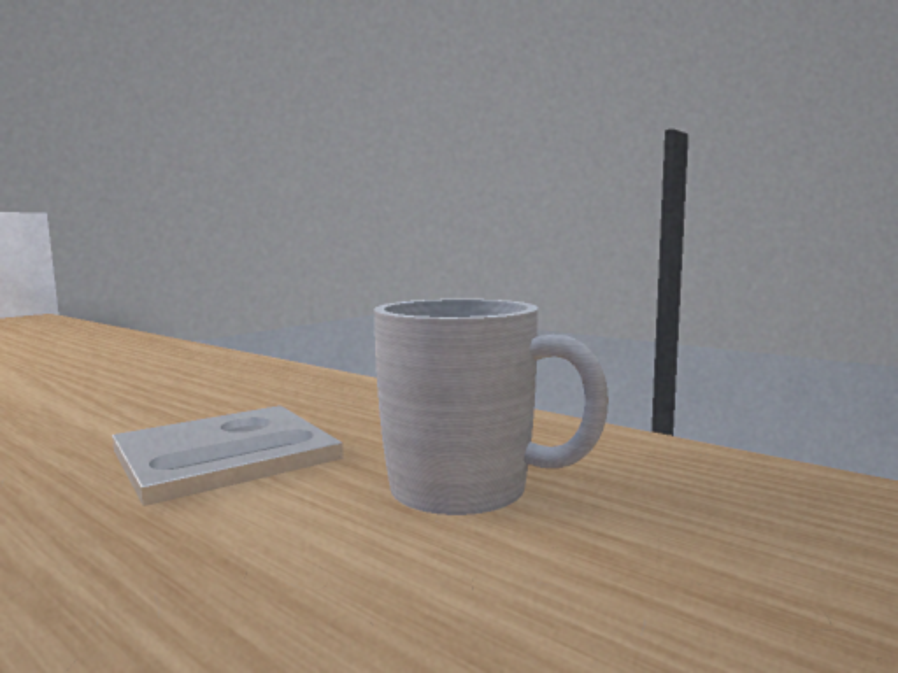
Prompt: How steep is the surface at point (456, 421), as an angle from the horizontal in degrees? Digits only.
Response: 87

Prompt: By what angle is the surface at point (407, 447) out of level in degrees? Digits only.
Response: 85

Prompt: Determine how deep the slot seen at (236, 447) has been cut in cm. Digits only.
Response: 0.8

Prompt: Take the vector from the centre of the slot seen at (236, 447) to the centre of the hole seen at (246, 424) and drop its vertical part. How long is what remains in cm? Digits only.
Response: 4.2

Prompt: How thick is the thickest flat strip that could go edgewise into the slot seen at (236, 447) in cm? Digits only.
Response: 2.6

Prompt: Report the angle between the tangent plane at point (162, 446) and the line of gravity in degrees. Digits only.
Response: 89

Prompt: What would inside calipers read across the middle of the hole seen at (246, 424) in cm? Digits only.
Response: 2.9

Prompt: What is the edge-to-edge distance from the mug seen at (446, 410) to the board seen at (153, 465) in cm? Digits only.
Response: 3.9

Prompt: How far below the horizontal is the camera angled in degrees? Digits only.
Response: 10

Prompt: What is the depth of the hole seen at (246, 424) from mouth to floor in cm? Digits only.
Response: 0.5

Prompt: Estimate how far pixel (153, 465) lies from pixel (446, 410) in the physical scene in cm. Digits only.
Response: 16.5

